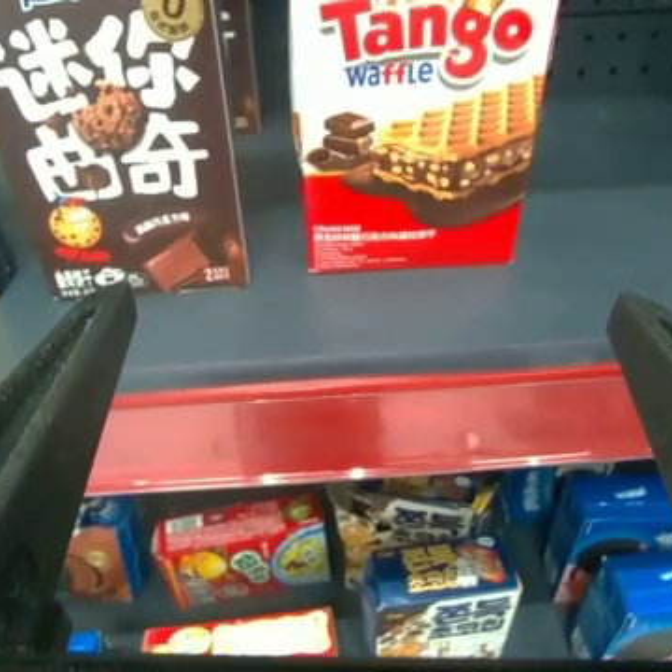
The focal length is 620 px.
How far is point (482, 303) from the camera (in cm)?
27.0
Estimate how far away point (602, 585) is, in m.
0.495
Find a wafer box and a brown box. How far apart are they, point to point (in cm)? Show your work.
Wafer box: pixel (426, 122), depth ≈ 24.8 cm
Brown box: pixel (107, 140), depth ≈ 23.4 cm
Difference in the image plane ≈ 12.5 cm
Depth difference = 24.8 − 23.4 = 1.4 cm
Total distance = √(difference in the image plane² + depth difference²) = √(12.5² + 1.4²) = 12.6 cm
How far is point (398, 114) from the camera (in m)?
0.245
